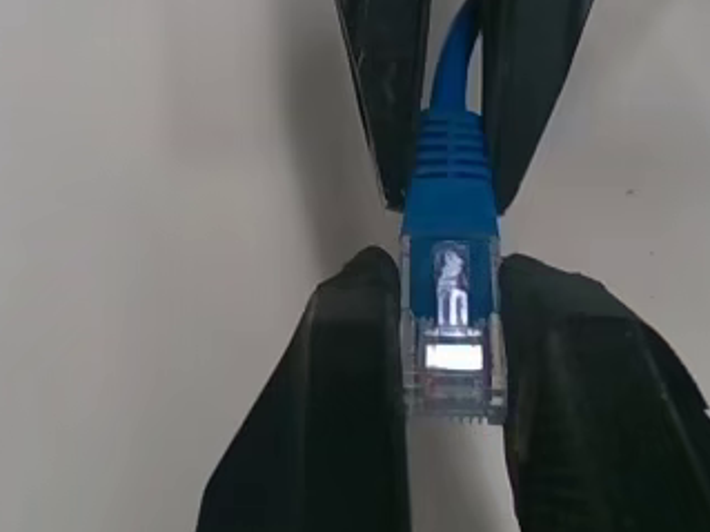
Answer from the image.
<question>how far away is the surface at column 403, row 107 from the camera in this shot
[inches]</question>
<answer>I'd estimate 4.0 in.</answer>
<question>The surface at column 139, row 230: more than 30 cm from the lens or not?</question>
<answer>Nope</answer>
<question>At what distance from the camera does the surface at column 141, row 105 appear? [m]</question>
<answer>I'd estimate 0.212 m.</answer>
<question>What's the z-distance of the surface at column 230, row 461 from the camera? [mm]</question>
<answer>It's roughly 69 mm from the lens.</answer>
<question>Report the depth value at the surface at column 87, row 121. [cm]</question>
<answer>Maybe 21.2 cm.</answer>
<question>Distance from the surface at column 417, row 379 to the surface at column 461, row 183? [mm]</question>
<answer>~26 mm</answer>
